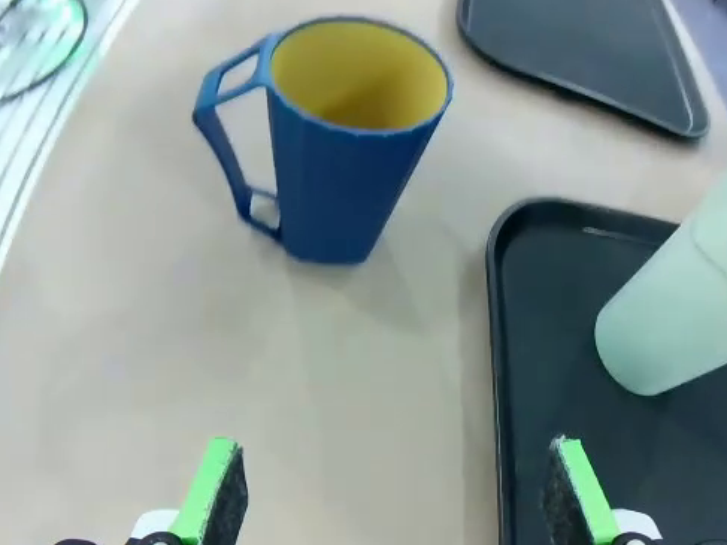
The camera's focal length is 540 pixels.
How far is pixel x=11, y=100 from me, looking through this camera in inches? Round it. 20 inches
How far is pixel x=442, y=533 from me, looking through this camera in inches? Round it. 9 inches
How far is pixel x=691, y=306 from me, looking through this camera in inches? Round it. 9 inches
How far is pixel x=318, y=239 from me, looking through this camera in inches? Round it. 11 inches
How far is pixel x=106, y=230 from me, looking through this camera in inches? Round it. 11 inches
